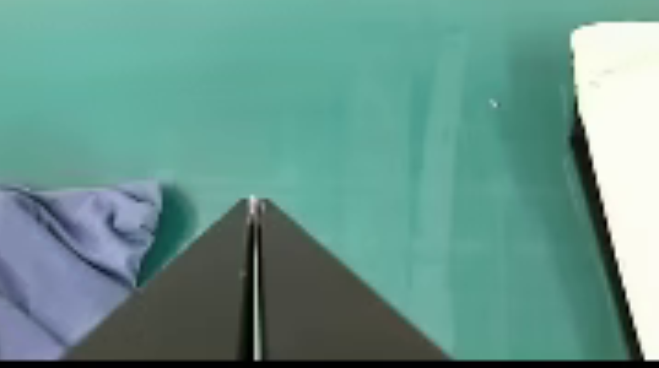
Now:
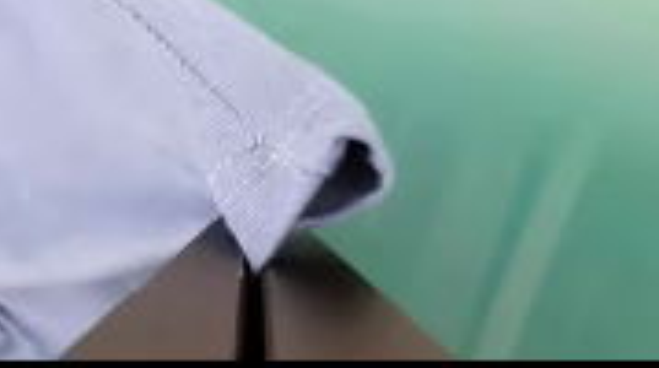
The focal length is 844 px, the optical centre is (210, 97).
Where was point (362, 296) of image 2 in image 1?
on the gripper
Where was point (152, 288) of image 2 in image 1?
on the gripper
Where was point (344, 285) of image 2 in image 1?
on the gripper
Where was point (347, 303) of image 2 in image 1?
on the gripper
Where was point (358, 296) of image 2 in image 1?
on the gripper
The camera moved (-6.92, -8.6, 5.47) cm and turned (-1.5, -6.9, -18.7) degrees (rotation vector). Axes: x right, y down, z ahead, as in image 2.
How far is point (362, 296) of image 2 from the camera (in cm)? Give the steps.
Match in image 1: it moves with the camera, so can't triangulate
Depth by eye: about 12.1 cm
